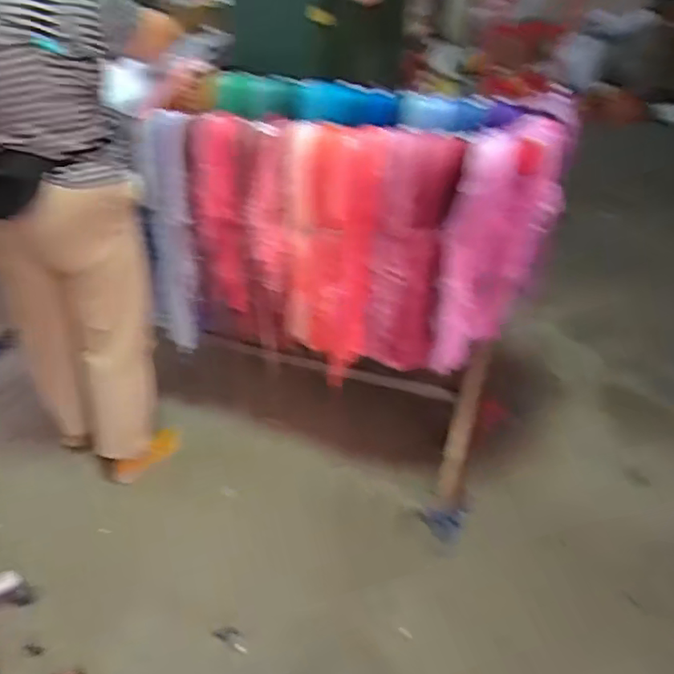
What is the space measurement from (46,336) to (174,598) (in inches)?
29.49

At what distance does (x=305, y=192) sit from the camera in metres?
1.285

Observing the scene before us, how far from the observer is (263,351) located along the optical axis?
1646 millimetres

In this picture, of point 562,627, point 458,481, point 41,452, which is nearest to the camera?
point 562,627

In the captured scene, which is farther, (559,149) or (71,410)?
(71,410)

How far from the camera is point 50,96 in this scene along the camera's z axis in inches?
44.59

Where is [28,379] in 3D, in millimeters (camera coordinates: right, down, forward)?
(-894, 124, 1731)

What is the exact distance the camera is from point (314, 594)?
1411 millimetres

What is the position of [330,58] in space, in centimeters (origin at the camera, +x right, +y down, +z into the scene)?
(-2.0, -92.7, 199.4)

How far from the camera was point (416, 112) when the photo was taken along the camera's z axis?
1.235 meters

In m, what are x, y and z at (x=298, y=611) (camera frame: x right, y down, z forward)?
(-0.091, 0.639, 1.394)

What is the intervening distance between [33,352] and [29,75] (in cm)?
80.7

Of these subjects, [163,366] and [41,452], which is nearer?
[41,452]

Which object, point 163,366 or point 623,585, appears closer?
point 623,585

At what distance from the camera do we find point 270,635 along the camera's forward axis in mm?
1370

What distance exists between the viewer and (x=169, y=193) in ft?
4.708

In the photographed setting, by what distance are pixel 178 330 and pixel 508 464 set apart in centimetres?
100.5

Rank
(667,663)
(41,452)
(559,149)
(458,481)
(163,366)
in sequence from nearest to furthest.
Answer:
(559,149)
(667,663)
(458,481)
(41,452)
(163,366)

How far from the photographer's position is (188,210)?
1.438 meters

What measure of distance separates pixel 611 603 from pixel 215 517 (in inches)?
37.91

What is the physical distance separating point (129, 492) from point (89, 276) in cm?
61.9

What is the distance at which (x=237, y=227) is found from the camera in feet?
4.610

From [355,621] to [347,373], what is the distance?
1.917ft
